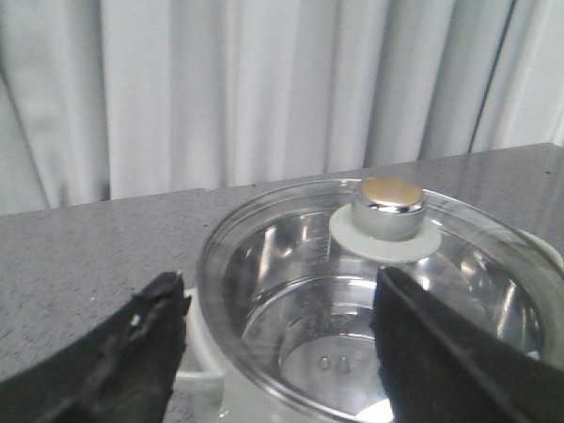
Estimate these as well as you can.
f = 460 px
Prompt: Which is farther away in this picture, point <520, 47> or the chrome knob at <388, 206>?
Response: Point <520, 47>

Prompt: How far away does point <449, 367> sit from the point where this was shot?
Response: 8.0 cm

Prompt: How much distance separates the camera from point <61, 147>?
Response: 60.4 cm

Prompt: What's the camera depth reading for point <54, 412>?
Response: 6.3 cm

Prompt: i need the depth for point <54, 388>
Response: 6.8 cm

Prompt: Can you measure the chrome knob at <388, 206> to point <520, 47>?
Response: 67.5 cm

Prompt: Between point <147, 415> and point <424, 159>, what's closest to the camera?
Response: Point <147, 415>

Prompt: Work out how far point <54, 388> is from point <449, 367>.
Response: 6.2 cm

